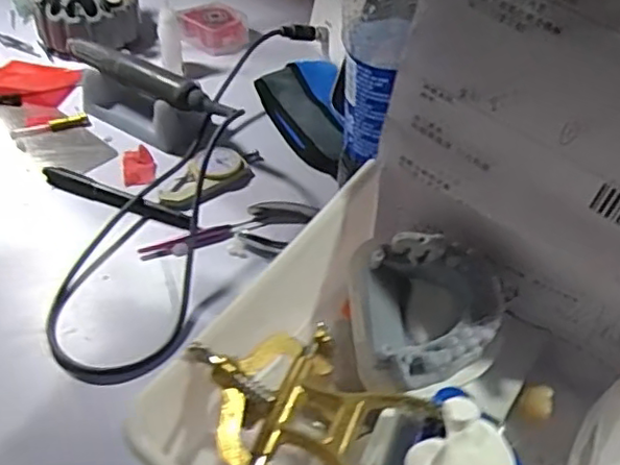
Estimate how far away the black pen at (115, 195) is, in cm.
52.7
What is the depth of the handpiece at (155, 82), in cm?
59.0
